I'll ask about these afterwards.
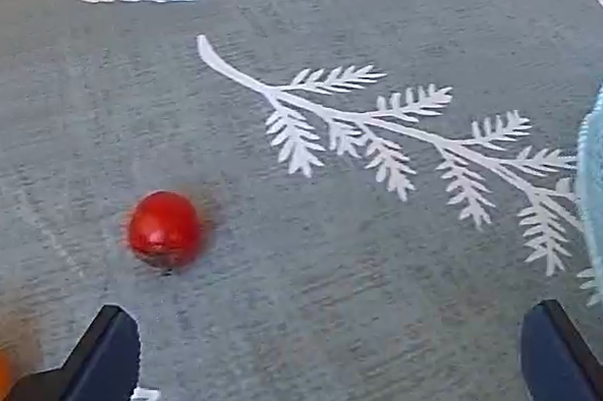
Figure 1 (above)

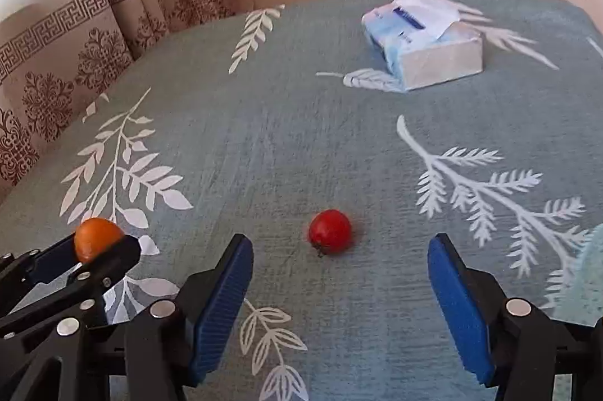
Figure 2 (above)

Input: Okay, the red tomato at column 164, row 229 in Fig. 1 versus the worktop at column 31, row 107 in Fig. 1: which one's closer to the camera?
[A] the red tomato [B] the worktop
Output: A
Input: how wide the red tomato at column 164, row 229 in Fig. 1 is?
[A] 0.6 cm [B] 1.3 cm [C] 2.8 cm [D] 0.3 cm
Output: C
